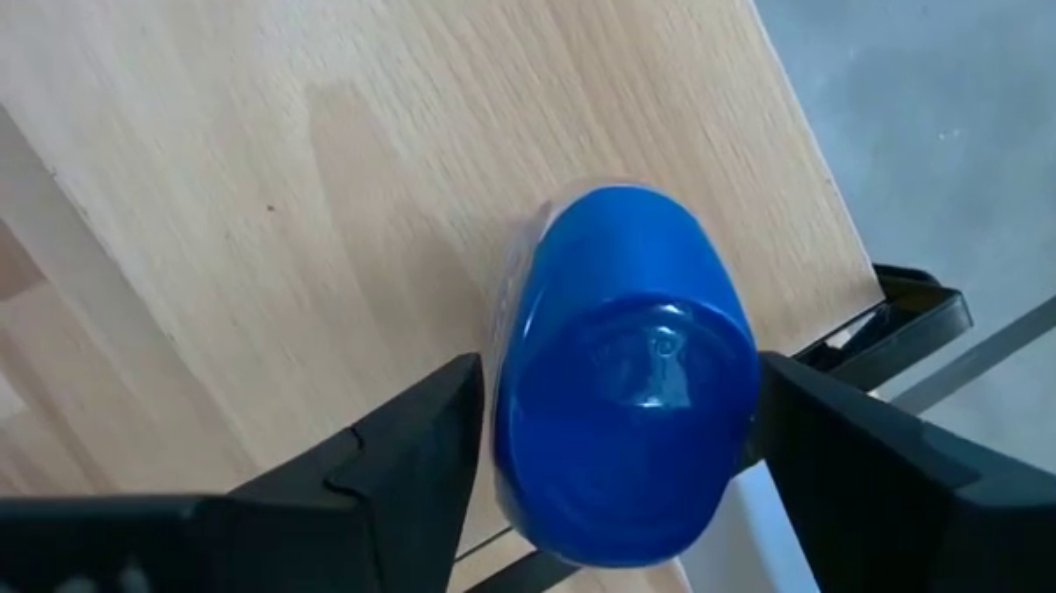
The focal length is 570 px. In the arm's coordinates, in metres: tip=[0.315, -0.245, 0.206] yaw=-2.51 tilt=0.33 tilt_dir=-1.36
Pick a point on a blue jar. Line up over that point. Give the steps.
Blue jar: at (625, 374)
Where the gripper would land: (628, 373)
Gap right in the image ≈ -0.005 m
Gap up in the image ≈ 0.005 m
Image right, in the arm's axes = (cos(yaw), sin(yaw)) = (cos(-2.51), sin(-2.51)) = (-0.807, -0.590)
Image up, in the arm's axes = (-sin(yaw), cos(yaw)) = (0.590, -0.807)
Move = gap right · image right + gap up · image up = -0.005 · (-0.807, -0.590) + 0.005 · (0.590, -0.807) = (0.007, -0.001) m
Goal = tip + move = (0.315, -0.245) + (0.007, -0.001) = (0.322, -0.246) m
Length of the move = √(0.007² + (-0.001)²) = 0.007 m
Lined up before moving (within 0.02 m)? 0.007 < 0.02, so yes
